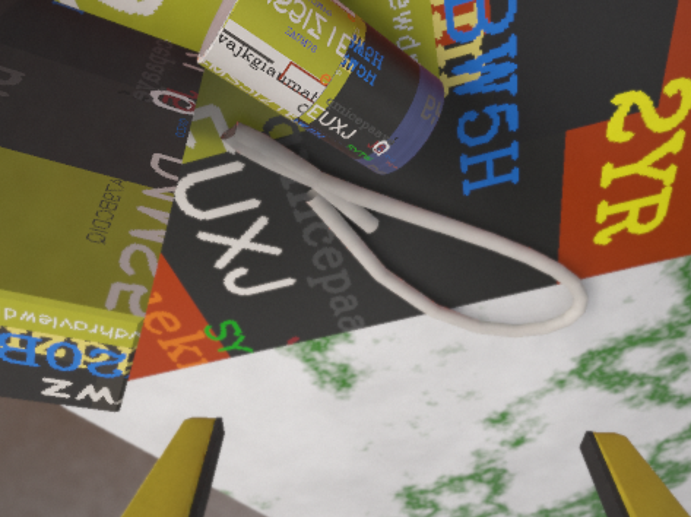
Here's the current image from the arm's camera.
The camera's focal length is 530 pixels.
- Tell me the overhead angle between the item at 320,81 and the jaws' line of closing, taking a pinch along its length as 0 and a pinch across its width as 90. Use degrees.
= 37
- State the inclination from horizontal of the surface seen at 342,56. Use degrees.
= 36
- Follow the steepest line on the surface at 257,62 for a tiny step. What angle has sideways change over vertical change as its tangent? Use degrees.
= 81
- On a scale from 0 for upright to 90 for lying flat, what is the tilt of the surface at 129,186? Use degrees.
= 0
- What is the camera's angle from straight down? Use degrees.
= 43
